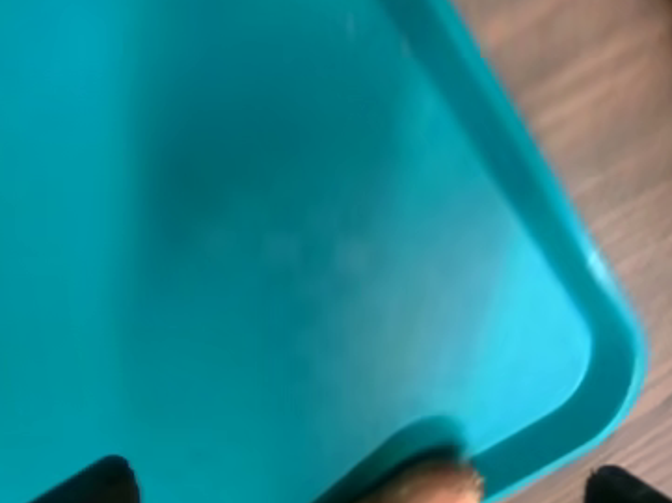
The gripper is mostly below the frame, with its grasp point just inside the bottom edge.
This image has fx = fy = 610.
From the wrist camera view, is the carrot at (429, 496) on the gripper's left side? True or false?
False

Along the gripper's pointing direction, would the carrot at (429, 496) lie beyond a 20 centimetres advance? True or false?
False

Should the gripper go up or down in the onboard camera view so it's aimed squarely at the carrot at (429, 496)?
Down

